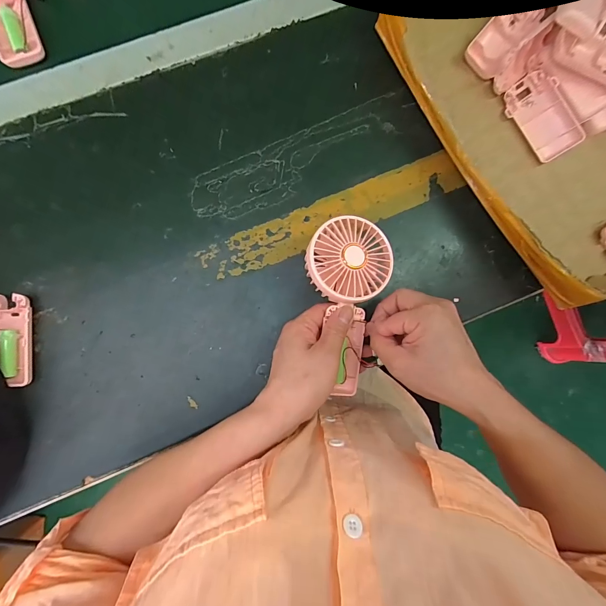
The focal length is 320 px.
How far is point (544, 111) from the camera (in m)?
0.360
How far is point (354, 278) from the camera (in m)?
0.317
